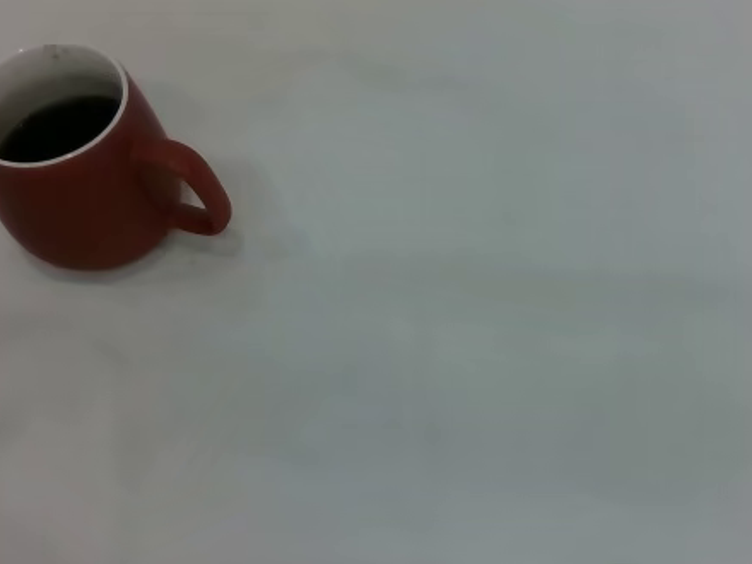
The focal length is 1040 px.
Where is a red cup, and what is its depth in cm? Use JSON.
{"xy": [88, 209], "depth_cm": 52.1}
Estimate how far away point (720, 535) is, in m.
0.499
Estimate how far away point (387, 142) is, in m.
0.614
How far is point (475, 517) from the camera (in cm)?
50.4
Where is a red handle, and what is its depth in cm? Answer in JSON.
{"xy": [171, 156], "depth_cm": 51.5}
